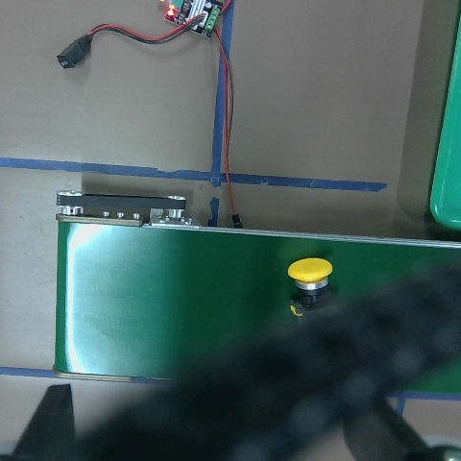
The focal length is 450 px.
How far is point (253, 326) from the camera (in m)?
0.428
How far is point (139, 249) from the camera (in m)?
0.419
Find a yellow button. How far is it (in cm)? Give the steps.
Position in the image: (311, 269)
Opposite edges: (288, 270), (331, 270)
Span in the image = 331 - 288 = 43 px
Physical span ≈ 3.9 cm
Depth = focal length × physical span / span in the image = 450 × 3.9 / 43 = 40.8 cm
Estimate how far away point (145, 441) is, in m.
0.201
